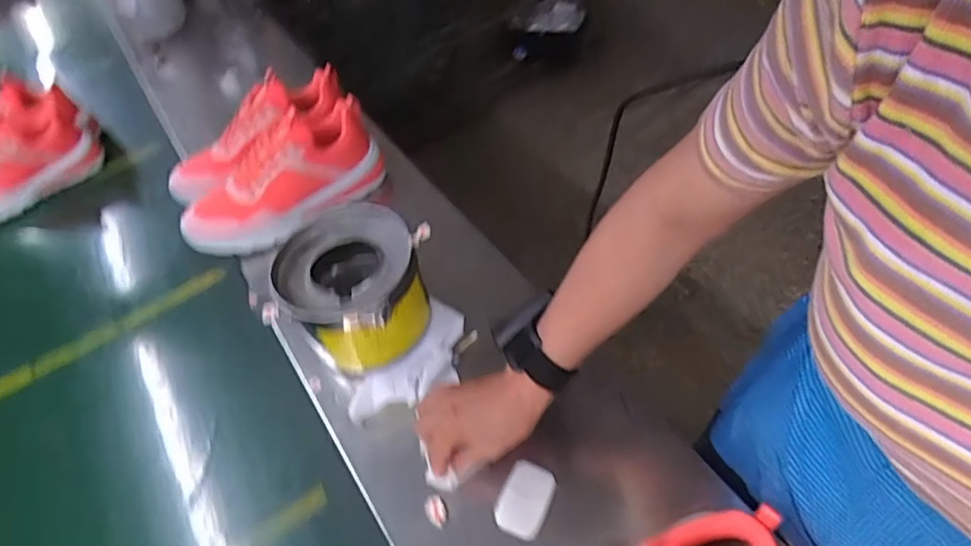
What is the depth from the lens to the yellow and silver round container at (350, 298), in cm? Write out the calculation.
Edges: (352, 203), (352, 375)
True span across the line of sight ≈ 18.4 cm
Apparent span = 375 - 203 = 172 px
Focal length ≈ 570 px
Depth = focal length · true span / apparent span = 570 · 18.4 / 172 = 61.0 cm
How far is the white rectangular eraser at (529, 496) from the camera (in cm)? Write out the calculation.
Edges: (539, 466), (509, 534)
True span across the line of sight ≈ 6.8 cm
Apparent span = √((539 - 509)² + (534 - 466)²) = 74 px
Depth = focal length · true span / apparent span = 570 · 6.8 / 74 = 52.4 cm
